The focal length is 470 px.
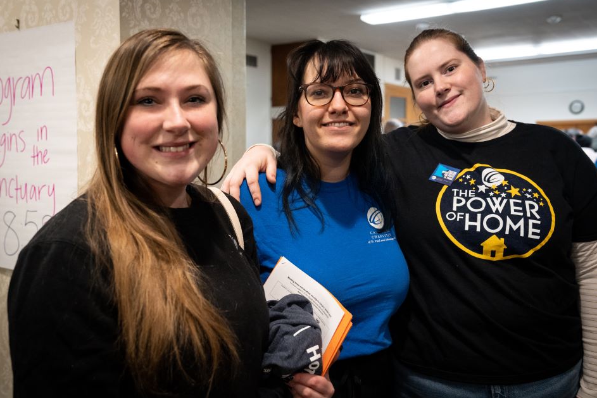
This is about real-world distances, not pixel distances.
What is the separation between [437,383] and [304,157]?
76cm

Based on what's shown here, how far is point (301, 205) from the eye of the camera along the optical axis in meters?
1.34

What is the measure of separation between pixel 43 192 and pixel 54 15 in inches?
25.5

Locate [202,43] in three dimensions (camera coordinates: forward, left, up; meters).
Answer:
(1.04, 0.22, 0.35)

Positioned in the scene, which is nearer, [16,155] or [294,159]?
[294,159]

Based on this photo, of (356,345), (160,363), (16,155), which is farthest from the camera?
(16,155)

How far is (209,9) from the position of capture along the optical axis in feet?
6.01

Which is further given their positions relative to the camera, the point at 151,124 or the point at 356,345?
the point at 356,345

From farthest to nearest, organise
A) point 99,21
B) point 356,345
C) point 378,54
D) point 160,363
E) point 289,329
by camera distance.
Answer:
1. point 378,54
2. point 99,21
3. point 356,345
4. point 289,329
5. point 160,363

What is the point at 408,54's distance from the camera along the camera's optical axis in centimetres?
150

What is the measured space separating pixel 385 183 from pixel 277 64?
18.7ft

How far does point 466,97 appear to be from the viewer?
1390mm

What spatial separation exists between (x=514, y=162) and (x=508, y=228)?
8.2 inches

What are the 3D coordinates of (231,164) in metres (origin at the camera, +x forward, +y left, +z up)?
(2.06, 0.30, 0.15)

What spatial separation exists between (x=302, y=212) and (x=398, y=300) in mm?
371

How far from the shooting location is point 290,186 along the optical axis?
136 centimetres

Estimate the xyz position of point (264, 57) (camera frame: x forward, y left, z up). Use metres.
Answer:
(6.71, 0.49, 2.04)

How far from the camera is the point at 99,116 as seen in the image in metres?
0.89

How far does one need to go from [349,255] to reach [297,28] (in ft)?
16.8

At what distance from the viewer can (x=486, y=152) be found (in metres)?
1.41

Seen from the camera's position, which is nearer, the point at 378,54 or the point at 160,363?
the point at 160,363

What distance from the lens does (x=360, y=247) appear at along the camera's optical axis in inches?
51.6

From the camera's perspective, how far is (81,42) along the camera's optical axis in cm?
159
